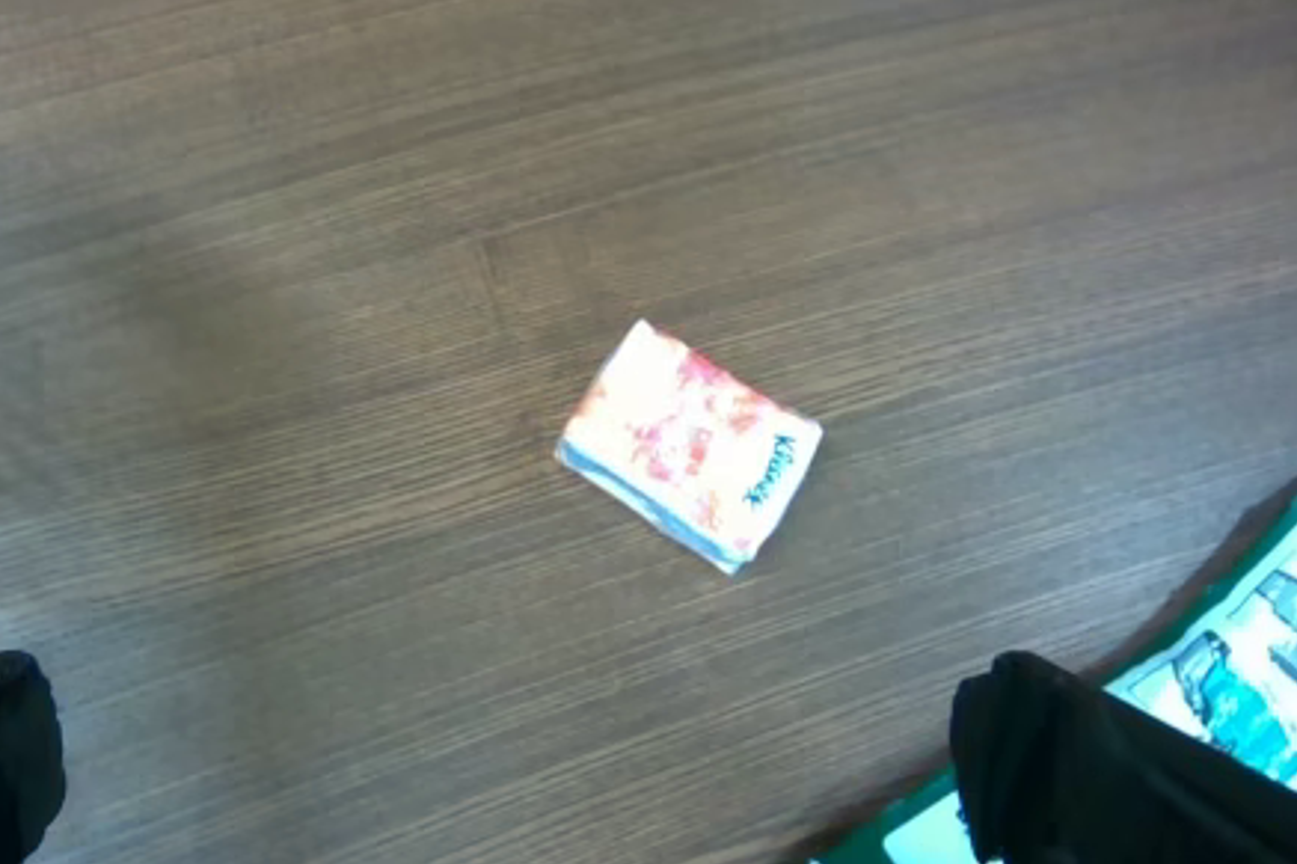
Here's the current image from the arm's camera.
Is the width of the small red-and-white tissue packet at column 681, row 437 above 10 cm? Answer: no
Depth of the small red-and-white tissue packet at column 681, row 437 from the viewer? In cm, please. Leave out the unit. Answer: 31.6
